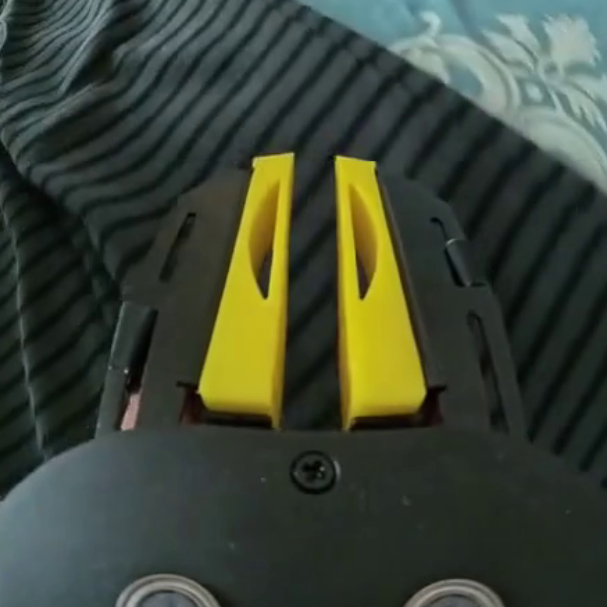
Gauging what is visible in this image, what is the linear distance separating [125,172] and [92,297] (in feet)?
0.31

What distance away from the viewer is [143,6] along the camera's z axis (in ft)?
0.90

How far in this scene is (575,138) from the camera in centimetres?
21.0

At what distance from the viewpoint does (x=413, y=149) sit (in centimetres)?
22.0

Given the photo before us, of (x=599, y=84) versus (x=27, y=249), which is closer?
(x=599, y=84)

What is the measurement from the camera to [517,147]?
0.688 ft

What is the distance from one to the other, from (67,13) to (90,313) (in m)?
0.32

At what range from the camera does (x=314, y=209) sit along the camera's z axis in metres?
0.23

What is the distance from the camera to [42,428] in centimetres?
27.9

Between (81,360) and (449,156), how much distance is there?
0.29 metres

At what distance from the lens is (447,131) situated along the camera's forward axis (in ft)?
0.71

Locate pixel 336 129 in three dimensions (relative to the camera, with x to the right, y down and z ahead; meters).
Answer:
(0.021, -0.109, 0.229)

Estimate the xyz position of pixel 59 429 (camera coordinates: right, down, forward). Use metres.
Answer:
(-0.184, 0.110, 0.272)

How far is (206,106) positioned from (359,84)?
4.52 inches

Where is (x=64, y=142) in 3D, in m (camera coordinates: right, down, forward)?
(-0.200, -0.118, 0.268)

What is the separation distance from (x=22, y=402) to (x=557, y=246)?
411 millimetres

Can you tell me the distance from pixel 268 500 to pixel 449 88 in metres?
0.26

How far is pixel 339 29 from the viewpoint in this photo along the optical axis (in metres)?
0.23

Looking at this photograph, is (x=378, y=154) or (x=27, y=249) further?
(x=27, y=249)

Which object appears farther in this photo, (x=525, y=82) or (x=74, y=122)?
(x=74, y=122)

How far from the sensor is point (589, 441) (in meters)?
0.20
